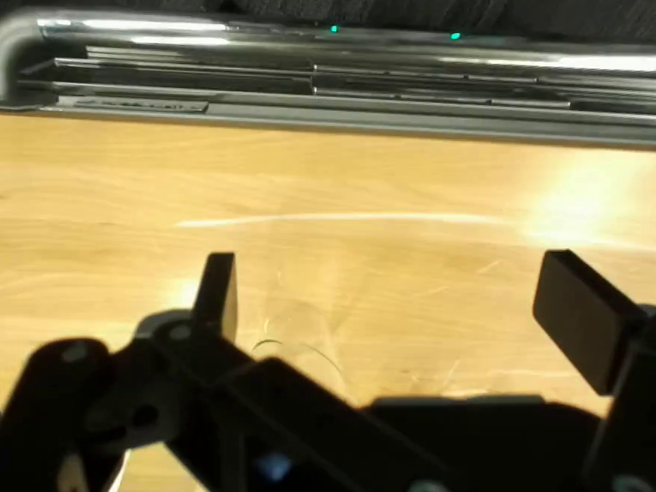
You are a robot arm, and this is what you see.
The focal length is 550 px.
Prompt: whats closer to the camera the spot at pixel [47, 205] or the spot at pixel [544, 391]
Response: the spot at pixel [47, 205]

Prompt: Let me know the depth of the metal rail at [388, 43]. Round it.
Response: about 14 inches

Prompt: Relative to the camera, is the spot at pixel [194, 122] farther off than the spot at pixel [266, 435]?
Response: yep

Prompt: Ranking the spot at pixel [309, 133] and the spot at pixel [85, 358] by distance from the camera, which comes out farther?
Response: the spot at pixel [309, 133]

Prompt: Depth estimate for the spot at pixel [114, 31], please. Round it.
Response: about 14 inches

